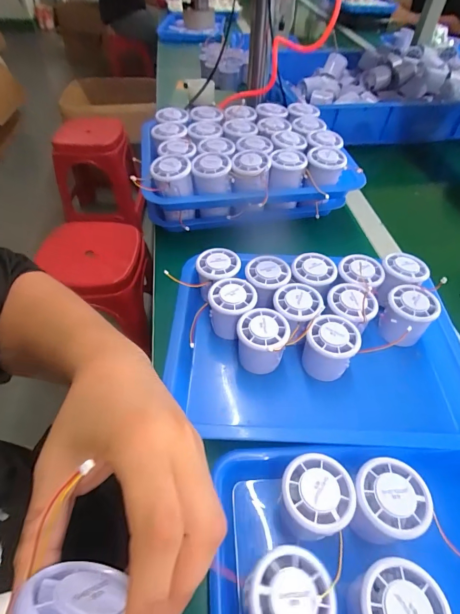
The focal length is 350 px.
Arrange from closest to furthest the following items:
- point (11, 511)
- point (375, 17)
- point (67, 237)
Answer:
point (11, 511) → point (67, 237) → point (375, 17)

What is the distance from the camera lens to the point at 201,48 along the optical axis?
124.8cm

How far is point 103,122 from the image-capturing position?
1584 mm

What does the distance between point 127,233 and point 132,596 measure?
1005 mm

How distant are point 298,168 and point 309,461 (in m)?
0.388

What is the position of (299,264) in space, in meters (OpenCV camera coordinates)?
(0.089, -0.054, 0.450)

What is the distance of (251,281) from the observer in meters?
0.437

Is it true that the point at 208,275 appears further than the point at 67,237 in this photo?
No

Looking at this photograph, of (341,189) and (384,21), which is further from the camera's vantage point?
(384,21)

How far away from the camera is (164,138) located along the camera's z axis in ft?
1.817

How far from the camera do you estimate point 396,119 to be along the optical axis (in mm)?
765

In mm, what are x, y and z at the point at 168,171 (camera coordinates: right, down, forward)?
(-84, -185, 485)

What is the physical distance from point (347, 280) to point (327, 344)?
107 mm

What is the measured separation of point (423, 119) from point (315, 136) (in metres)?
0.393

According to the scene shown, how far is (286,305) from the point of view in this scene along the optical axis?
40.7cm

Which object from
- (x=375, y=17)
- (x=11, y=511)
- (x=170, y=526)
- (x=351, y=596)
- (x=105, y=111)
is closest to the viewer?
(x=170, y=526)

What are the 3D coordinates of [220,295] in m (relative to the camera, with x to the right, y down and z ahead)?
(-0.011, -0.014, 0.413)

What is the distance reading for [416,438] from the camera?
332mm

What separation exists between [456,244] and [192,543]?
4.635ft

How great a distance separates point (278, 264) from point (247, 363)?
0.435ft

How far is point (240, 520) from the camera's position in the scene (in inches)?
12.53

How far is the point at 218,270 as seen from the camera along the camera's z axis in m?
0.441

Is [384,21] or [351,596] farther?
[384,21]
